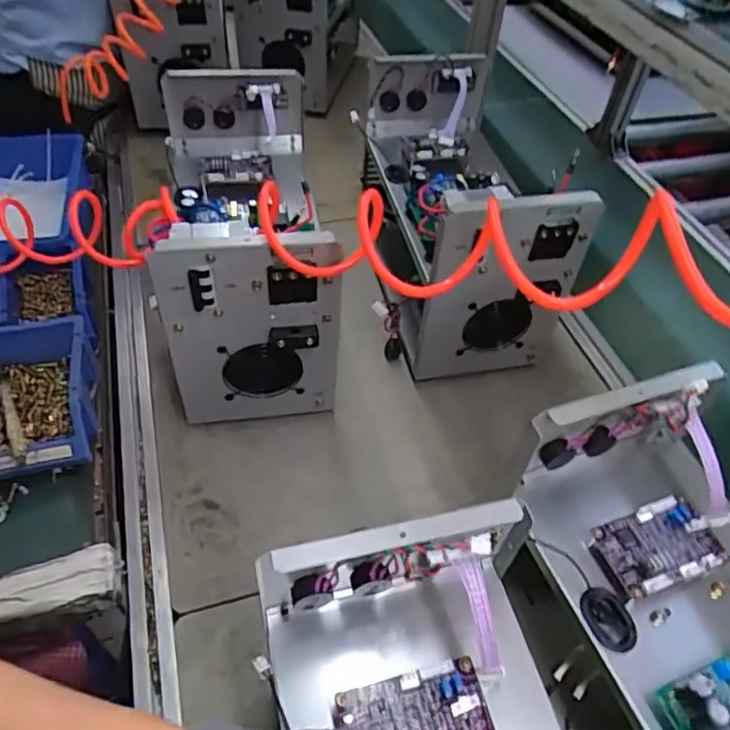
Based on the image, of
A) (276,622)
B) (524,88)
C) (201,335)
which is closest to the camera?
(276,622)

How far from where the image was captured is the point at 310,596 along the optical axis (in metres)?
0.394

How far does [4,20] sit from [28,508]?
3.119 ft

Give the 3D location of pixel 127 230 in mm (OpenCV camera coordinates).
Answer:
(-259, -147, 652)

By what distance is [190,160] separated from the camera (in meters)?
0.843

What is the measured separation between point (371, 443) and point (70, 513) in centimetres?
35.1

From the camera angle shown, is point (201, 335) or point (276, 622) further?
point (201, 335)

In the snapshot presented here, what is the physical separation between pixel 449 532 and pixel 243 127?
645 millimetres

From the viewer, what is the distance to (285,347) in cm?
64.1

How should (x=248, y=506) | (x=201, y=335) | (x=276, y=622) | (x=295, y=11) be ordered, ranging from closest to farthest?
1. (x=276, y=622)
2. (x=201, y=335)
3. (x=248, y=506)
4. (x=295, y=11)

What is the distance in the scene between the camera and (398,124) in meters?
0.894

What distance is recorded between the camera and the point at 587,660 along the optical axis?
19.75 inches

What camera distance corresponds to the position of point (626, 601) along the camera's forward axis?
451mm

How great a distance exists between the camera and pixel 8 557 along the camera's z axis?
1.950 ft

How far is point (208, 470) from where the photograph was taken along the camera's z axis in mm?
693

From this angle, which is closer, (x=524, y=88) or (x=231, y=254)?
(x=231, y=254)

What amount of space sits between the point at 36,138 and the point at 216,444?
24.10 inches

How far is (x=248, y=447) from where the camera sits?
725 mm

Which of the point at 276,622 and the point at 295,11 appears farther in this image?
the point at 295,11

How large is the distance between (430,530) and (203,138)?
2.160 ft

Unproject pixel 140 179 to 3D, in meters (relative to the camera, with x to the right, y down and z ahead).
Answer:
(-0.439, -0.362, 1.169)

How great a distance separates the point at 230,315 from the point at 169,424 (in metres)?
0.202

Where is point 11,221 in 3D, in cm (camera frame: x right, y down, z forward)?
(-44.0, -17.9, 74.5)
